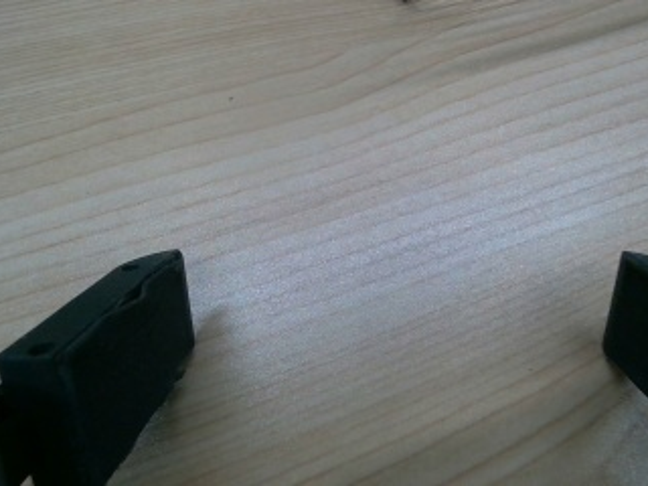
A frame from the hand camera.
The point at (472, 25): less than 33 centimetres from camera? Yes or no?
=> yes
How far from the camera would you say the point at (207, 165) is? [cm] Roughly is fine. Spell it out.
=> twelve centimetres
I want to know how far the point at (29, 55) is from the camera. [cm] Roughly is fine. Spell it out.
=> fifteen centimetres
